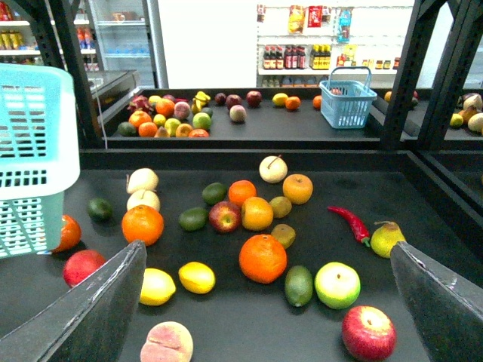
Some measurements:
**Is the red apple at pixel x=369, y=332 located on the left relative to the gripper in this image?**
no

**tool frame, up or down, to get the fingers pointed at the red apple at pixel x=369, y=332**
down

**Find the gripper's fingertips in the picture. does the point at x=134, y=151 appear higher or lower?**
higher

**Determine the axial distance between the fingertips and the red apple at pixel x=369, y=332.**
203 millimetres

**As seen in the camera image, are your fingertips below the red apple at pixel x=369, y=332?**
no

